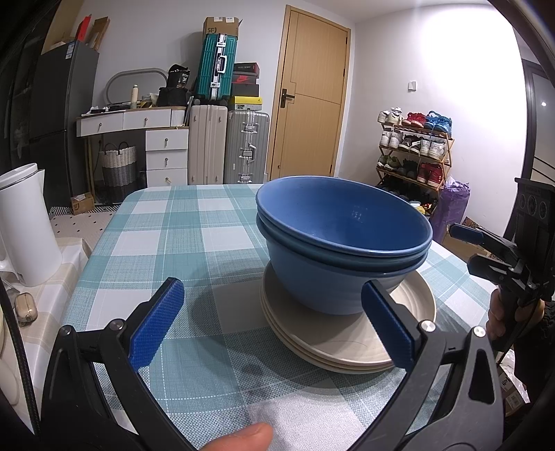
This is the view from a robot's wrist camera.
point (310, 54) distance from viewpoint: 1.95 m.
nearer of point (183, 351) and point (363, 101): Point (183, 351).
farther object (point (340, 148) | point (401, 92)): Point (340, 148).
